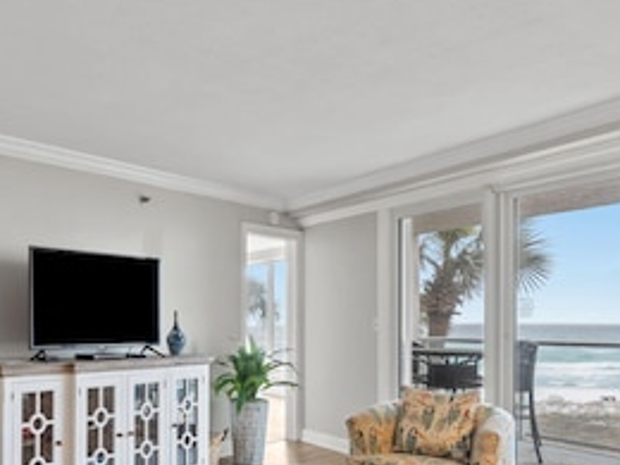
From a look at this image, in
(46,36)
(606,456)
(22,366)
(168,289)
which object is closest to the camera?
(46,36)

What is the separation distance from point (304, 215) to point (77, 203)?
95.8 inches

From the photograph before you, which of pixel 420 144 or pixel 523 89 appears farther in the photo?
pixel 420 144

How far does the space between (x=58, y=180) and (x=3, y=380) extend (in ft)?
5.20

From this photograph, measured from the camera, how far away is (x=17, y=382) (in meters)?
3.58

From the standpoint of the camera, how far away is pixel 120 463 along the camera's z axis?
4106mm

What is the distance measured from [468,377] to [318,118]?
89.5 inches

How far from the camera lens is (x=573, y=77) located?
3758 mm

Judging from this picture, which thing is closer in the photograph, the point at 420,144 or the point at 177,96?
the point at 177,96

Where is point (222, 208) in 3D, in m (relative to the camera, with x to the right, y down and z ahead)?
(-0.78, -0.19, 5.94)

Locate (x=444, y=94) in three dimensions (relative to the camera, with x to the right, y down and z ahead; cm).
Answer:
(66, -69, 390)

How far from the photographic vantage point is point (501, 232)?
16.3ft

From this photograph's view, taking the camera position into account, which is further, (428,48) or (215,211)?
(215,211)

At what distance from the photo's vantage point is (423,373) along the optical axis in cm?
550

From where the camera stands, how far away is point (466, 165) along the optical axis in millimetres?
5137

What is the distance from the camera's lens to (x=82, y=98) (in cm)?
361

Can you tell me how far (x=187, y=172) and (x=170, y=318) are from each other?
1143mm

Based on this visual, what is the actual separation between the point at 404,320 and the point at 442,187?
43.7 inches

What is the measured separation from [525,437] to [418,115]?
2235mm

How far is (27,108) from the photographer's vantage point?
3.69 m

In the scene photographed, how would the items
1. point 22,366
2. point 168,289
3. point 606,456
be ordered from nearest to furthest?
1. point 22,366
2. point 606,456
3. point 168,289

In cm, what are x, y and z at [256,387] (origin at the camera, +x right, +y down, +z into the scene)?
(-45, 127, 550)

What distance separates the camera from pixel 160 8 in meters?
2.70
